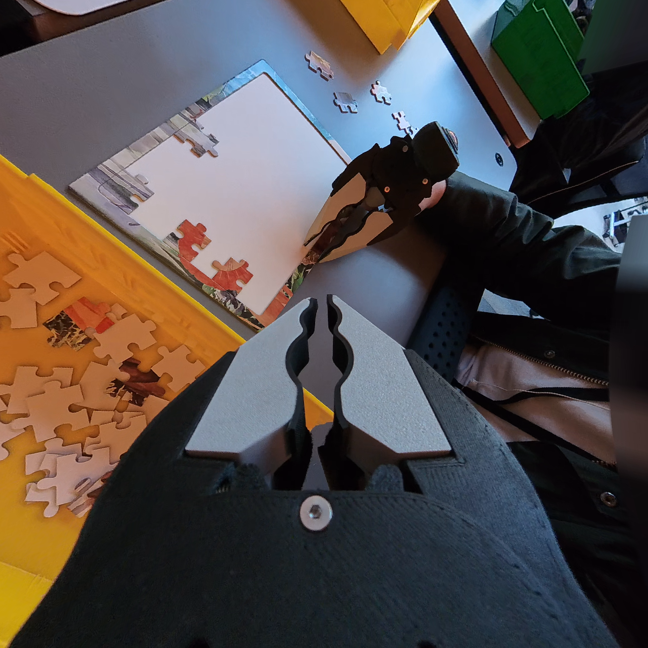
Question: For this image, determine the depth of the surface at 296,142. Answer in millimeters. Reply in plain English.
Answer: Roughly 367 millimetres.

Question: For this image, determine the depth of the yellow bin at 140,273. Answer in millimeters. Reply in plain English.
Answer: Roughly 177 millimetres.

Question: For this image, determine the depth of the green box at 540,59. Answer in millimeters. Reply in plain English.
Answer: Roughly 677 millimetres.

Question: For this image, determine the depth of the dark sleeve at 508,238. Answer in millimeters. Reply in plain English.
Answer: Roughly 430 millimetres.

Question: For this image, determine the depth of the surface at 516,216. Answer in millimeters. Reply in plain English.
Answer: Roughly 414 millimetres.

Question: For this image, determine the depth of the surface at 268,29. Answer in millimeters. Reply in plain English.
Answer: Roughly 373 millimetres.

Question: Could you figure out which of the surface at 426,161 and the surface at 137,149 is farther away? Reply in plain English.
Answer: I'd go with the surface at 137,149.

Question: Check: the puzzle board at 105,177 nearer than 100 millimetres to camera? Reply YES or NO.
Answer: NO.

